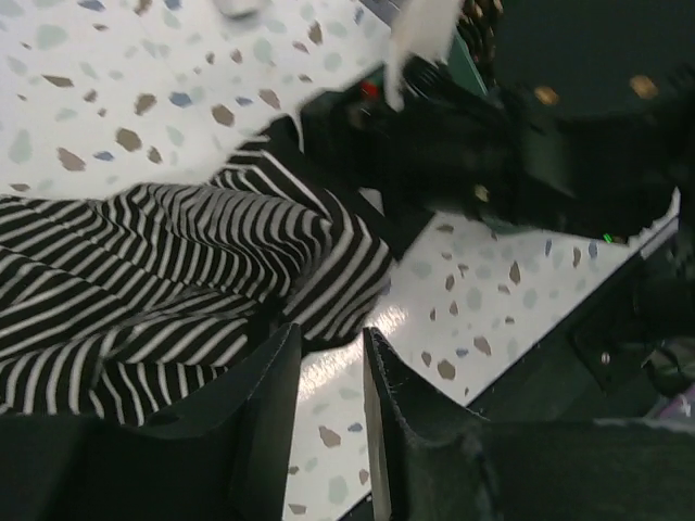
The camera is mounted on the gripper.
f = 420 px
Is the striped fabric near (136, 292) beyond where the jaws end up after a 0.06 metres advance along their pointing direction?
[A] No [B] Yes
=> [B]
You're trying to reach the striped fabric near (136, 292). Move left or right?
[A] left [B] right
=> [A]
